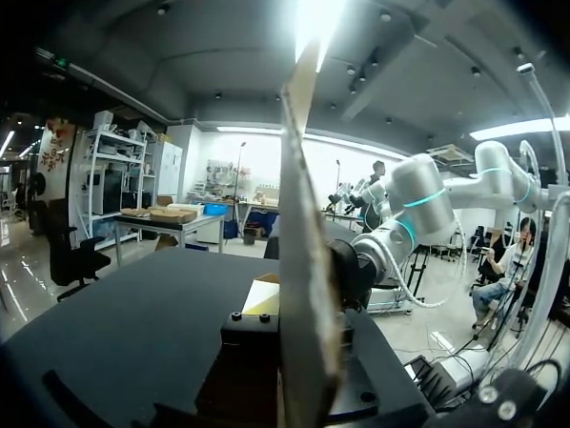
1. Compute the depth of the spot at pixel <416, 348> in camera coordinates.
104.5 cm
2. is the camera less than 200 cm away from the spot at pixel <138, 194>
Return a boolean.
false
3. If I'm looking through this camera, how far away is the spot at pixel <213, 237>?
356.9 cm
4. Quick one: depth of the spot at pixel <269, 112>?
422.2 cm
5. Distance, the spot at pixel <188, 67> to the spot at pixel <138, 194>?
251.0 cm
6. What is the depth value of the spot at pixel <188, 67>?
266.0 cm
